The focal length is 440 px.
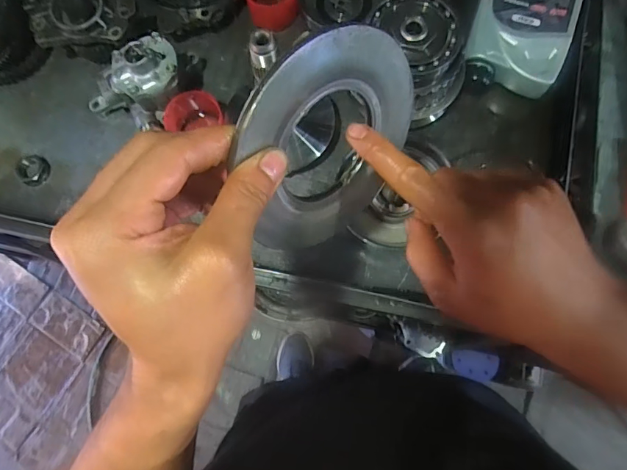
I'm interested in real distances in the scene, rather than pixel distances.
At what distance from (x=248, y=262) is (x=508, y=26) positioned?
0.504m

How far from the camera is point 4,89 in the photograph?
595 millimetres

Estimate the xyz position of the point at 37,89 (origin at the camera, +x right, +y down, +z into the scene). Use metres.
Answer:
(-0.373, -0.196, 0.602)

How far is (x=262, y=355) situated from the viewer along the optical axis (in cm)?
132.1

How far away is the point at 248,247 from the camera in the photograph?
0.191 metres

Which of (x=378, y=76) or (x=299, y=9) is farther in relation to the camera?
(x=299, y=9)

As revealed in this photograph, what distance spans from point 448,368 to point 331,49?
1.116 meters

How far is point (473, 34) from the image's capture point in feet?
1.773

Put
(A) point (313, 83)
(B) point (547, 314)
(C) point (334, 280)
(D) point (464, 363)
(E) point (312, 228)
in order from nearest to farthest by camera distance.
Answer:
1. (A) point (313, 83)
2. (B) point (547, 314)
3. (E) point (312, 228)
4. (C) point (334, 280)
5. (D) point (464, 363)

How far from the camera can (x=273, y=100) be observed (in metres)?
0.200

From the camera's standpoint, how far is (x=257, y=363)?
4.327ft

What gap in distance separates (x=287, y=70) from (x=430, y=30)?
339 mm

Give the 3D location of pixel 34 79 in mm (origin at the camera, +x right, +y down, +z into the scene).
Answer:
(-372, -207, 595)

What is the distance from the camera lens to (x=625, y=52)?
618mm

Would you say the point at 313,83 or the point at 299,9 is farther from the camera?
the point at 299,9

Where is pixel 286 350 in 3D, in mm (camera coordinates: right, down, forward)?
(-78, 333, 1278)

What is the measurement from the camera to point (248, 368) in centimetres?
131.2

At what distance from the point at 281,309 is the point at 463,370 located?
22.32 inches

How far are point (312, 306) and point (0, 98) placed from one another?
0.586 meters

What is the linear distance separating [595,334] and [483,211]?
0.088 m

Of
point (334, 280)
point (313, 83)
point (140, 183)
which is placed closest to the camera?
point (140, 183)

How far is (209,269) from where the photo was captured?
0.175 m

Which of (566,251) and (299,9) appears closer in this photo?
(566,251)
